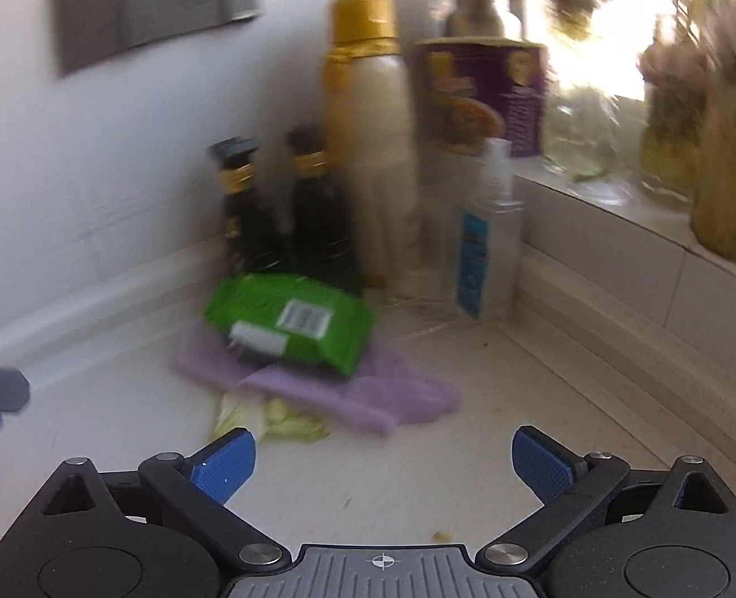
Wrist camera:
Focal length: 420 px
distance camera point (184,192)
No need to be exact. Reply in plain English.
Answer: The picture puts point (184,192) at a depth of 334 mm.
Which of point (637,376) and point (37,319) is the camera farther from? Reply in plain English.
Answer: For point (637,376) versus point (37,319), the deeper object is point (37,319).
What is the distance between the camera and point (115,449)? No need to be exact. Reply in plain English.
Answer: In this image, the depth of point (115,449) is roughly 238 mm.
